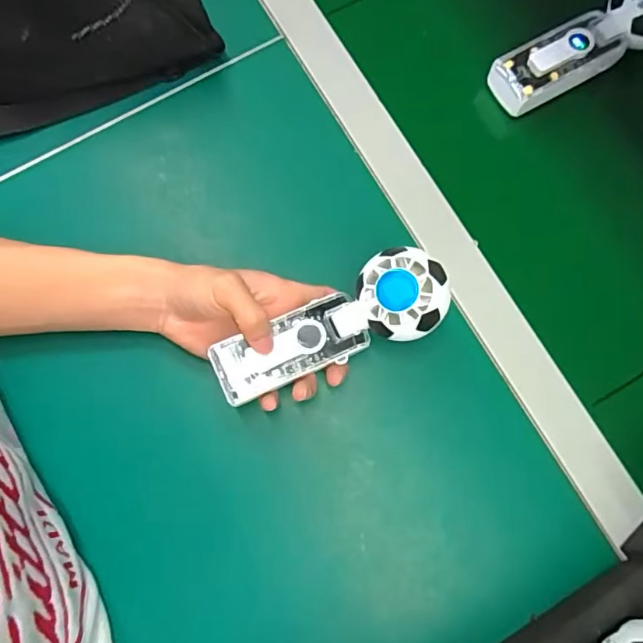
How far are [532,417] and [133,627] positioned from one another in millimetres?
334

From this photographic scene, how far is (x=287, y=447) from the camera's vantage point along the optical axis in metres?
0.404

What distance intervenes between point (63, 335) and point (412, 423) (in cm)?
28.2

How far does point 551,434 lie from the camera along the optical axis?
404 millimetres

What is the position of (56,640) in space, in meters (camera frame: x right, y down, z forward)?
(-0.147, 0.177, 0.278)

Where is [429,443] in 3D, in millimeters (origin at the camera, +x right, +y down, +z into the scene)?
(82, 95, 400)

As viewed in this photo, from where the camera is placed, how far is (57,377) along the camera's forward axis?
0.399 m

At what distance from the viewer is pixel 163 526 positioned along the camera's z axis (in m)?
0.389

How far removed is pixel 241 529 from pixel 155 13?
1.319ft

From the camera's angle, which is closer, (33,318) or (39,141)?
(33,318)

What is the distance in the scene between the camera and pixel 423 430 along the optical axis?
401 millimetres

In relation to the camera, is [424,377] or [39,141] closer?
[424,377]

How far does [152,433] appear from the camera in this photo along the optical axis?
405 mm

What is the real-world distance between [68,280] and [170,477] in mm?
167

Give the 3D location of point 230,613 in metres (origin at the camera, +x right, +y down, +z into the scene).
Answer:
(-0.066, 0.213, 0.370)

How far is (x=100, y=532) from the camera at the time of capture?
1.250 ft

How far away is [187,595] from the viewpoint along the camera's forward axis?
37.1 centimetres

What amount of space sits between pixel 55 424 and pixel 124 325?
0.326 ft

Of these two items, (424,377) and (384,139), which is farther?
(384,139)

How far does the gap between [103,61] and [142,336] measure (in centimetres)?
23.7

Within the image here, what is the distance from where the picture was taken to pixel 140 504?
0.392 m
